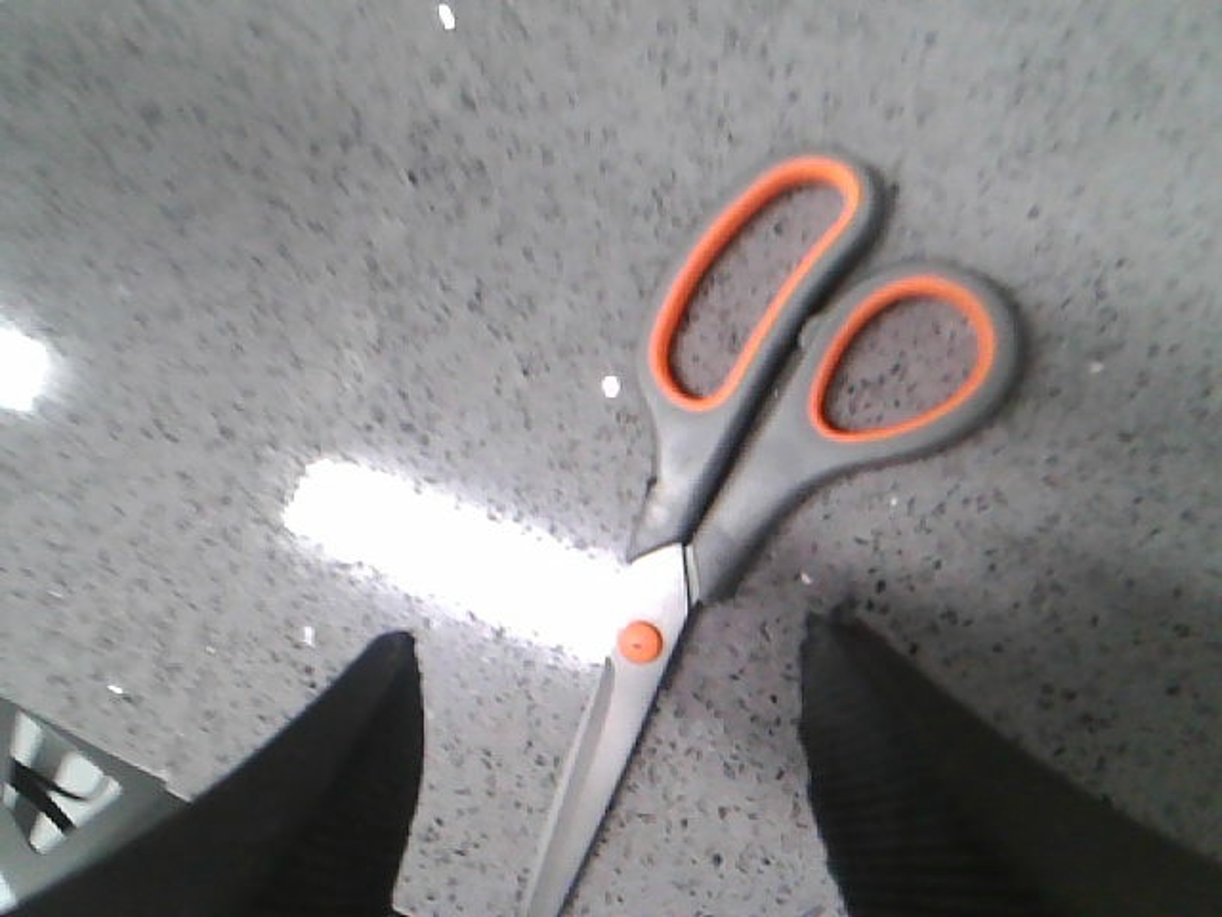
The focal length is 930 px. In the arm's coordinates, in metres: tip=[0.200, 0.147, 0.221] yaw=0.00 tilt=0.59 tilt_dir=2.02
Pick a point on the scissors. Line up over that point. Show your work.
Scissors: at (749, 447)
Where the gripper would land: (746, 642)
Gap right in the image ≈ 0.004 m
Gap up in the image ≈ 0.043 m
Image right, in the arm's axes = (cos(yaw), sin(yaw)) = (cos(0.00), sin(0.00)) = (1.000, 0.000)
Image up, in the arm's axes = (-sin(yaw), cos(yaw)) = (0.000, 1.000)
Move = gap right × image right + gap up × image up = 0.004 × (1.000, 0.000) + 0.043 × (0.000, 1.000) = (0.004, 0.043) m
Target = tip + move = (0.200, 0.147) + (0.004, 0.043) = (0.204, 0.190) m
Length of the move = √(0.004² + 0.043²) = 0.043 m
Lined up to begin with (within 0.02 m)? 0.043 ≥ 0.02, so no
